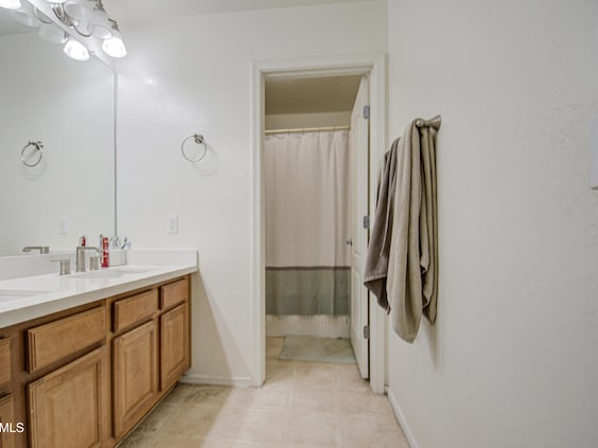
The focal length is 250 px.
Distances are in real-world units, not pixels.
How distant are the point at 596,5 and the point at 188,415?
2.08 meters

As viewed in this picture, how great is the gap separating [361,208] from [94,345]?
1.62 meters

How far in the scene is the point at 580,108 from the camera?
46 cm

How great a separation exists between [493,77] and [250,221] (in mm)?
1374

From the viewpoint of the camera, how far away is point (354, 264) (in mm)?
2152

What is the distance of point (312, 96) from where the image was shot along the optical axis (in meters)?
2.55

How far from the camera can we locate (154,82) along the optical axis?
5.84 feet

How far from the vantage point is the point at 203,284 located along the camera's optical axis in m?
1.74

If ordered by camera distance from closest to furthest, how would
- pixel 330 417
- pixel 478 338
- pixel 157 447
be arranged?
pixel 478 338 → pixel 157 447 → pixel 330 417

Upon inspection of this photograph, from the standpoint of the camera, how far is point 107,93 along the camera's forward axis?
1758 millimetres

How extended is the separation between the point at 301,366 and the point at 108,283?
1507mm

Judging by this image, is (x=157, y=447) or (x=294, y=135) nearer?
(x=157, y=447)

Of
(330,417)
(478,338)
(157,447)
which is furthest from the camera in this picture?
(330,417)

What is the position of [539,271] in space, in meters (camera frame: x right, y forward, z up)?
(0.50, 0.55, -0.10)

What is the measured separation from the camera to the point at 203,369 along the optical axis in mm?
1738

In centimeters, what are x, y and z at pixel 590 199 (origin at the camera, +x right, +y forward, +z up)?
(49, 45, 4)

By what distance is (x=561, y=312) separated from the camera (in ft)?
1.66

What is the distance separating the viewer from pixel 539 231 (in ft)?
1.82

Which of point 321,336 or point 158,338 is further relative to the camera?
point 321,336

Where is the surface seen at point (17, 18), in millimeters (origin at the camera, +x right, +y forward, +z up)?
(-1454, 1248, 1061)

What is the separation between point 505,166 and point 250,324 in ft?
5.20

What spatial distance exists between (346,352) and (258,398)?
3.06 ft

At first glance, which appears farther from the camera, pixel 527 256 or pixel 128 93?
pixel 128 93
